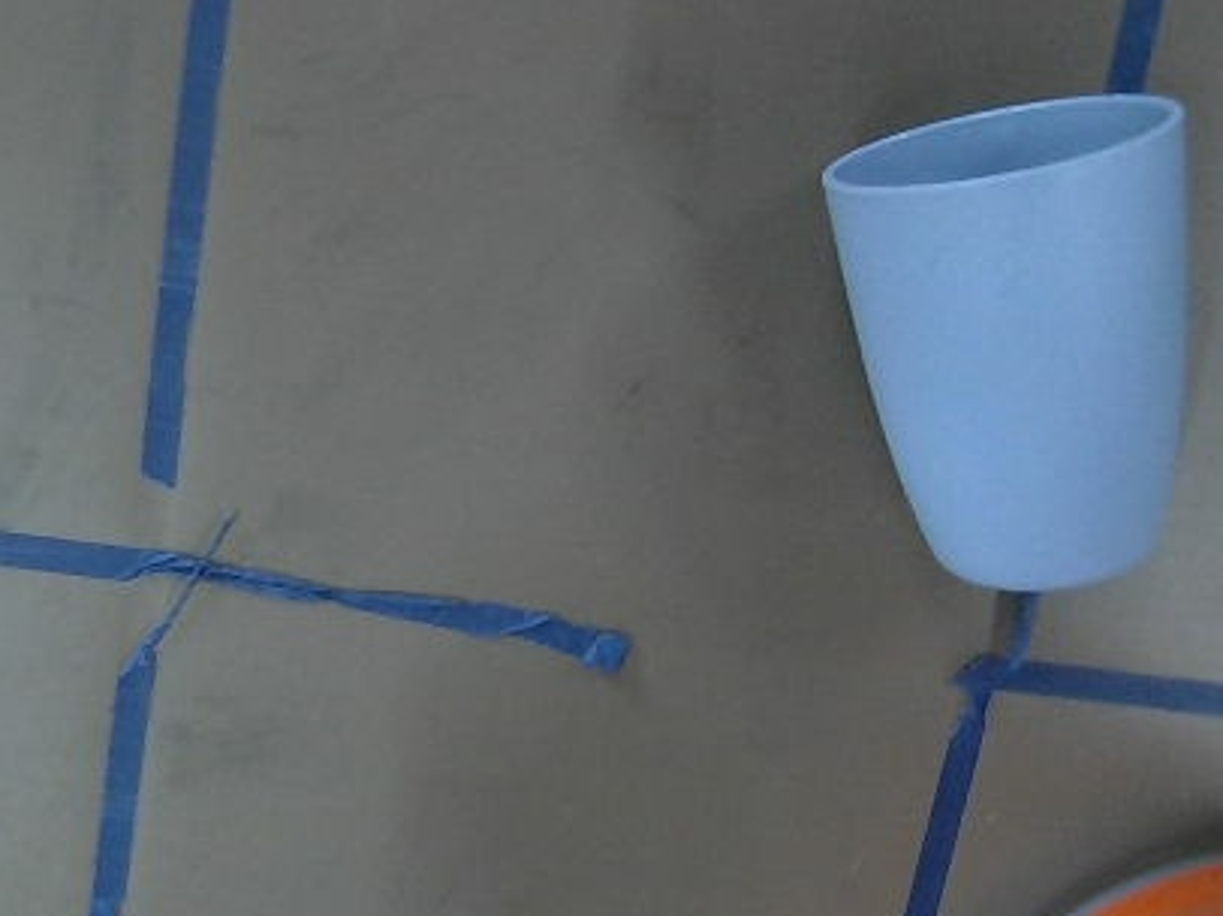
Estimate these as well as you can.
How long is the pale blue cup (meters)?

The span of the pale blue cup along its longest direction is 0.122 m.

